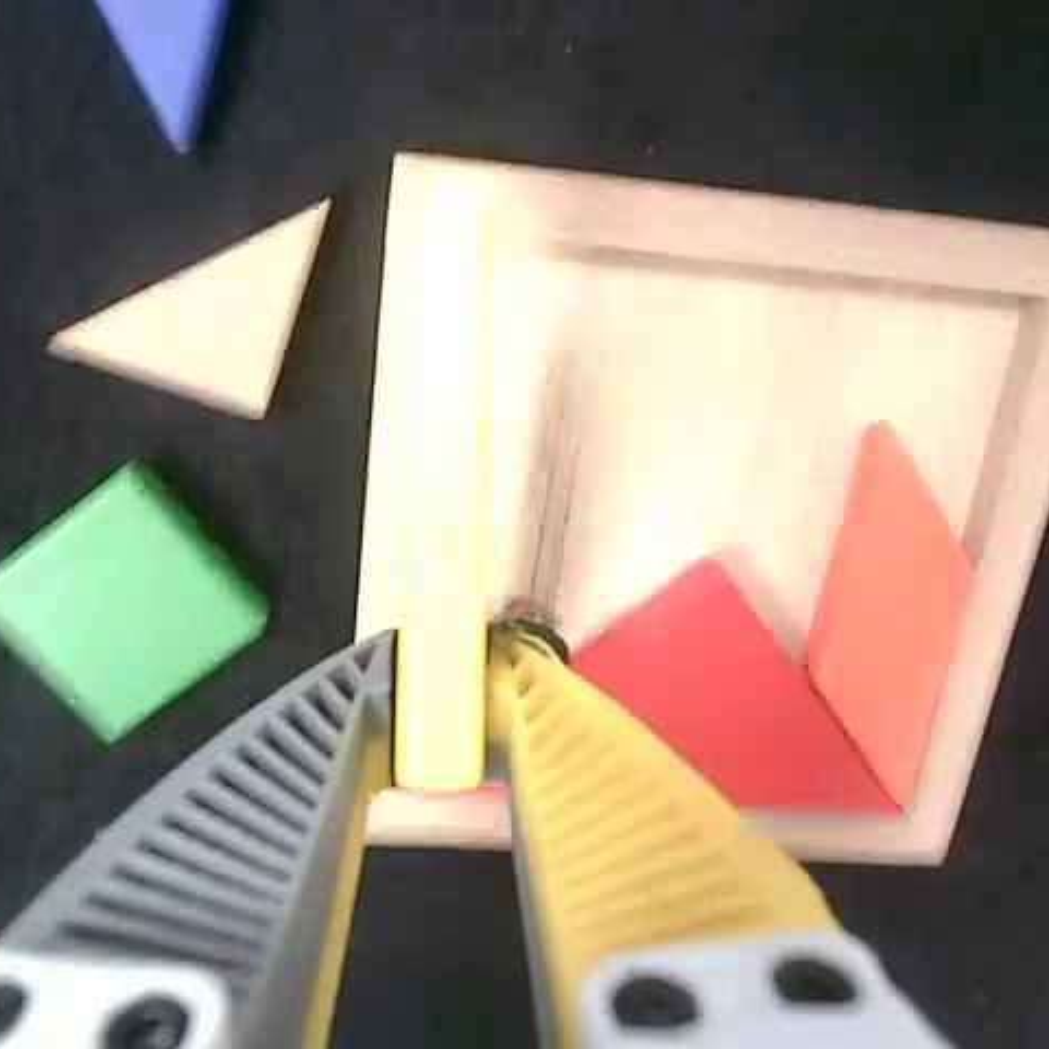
[request] How much is the width of the green square at pixel column 119, row 593? Tell me briefly.
[reply] Probably around 37 mm.
[request] Which is nearest the camera out of the red triangle at pixel column 700, row 702 and the purple triangle at pixel column 169, row 44? Tell me briefly.
[reply] The nearer one is the purple triangle.
[request] Can you measure the red triangle at pixel column 700, row 702 to the orange parallelogram at pixel column 888, row 604? Tell me briefly.
[reply] Estimated: 38 mm.
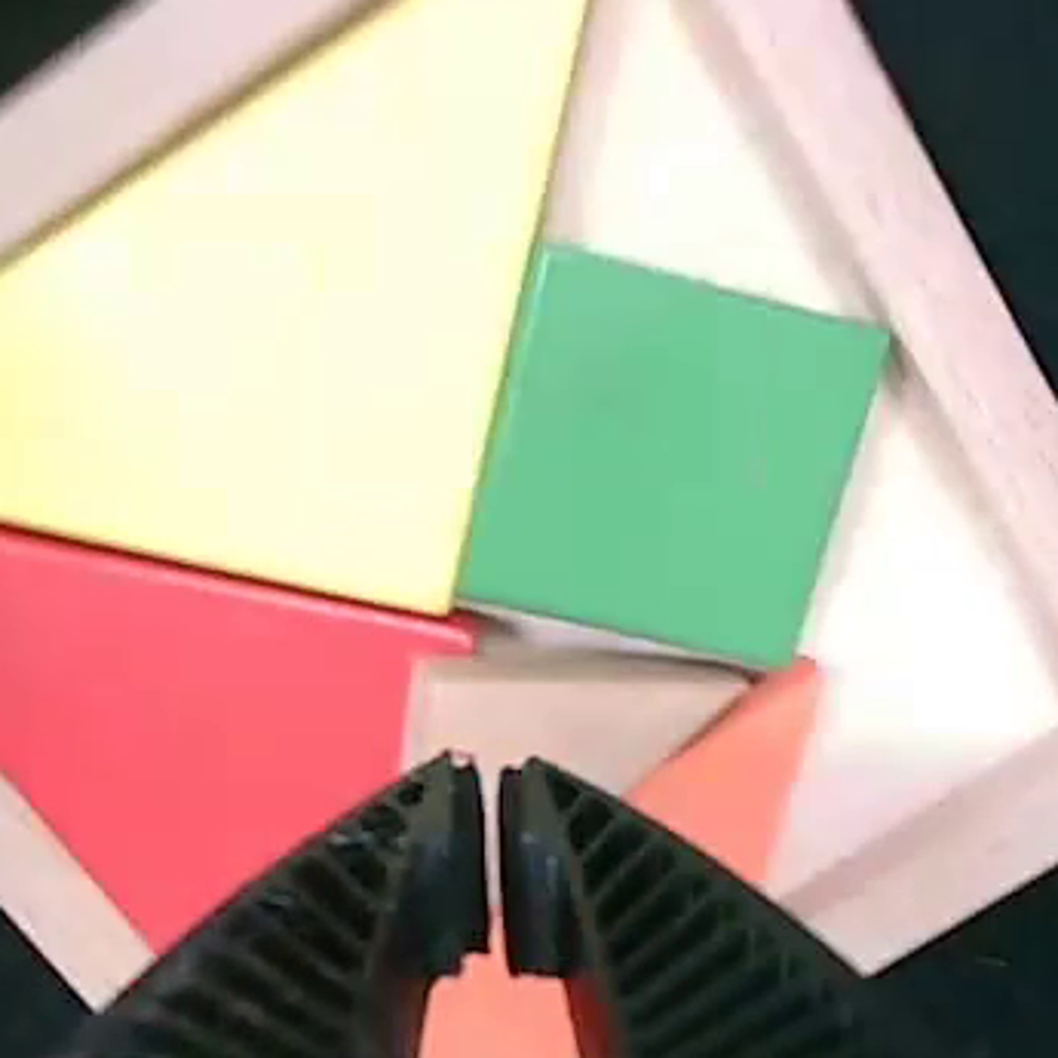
[request] Can you measure the square wooden tray at pixel column 1016, row 452 to the large yellow triangle at pixel column 256, row 329? Tell me briefly.
[reply] Estimated: 78 mm.
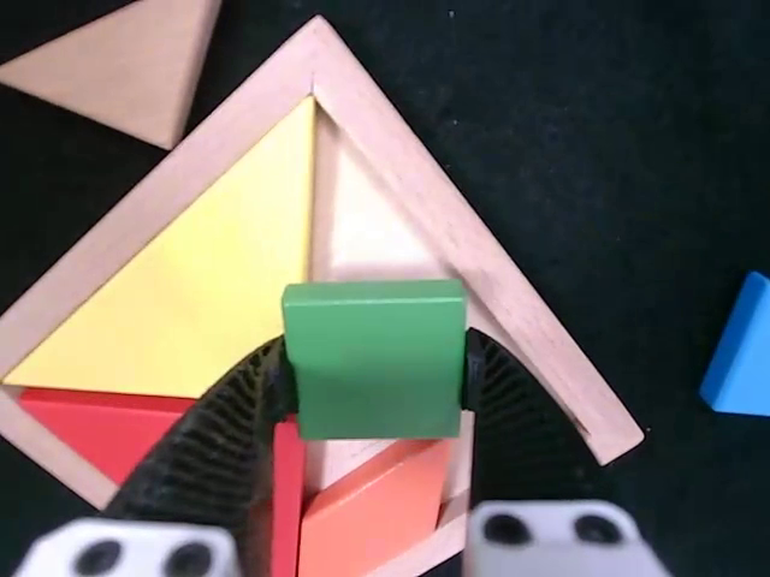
[request] Can you measure the yellow triangle at pixel column 206, row 290 to the tray at pixel column 487, row 283? Tell me briefly.
[reply] Estimated: 64 mm.
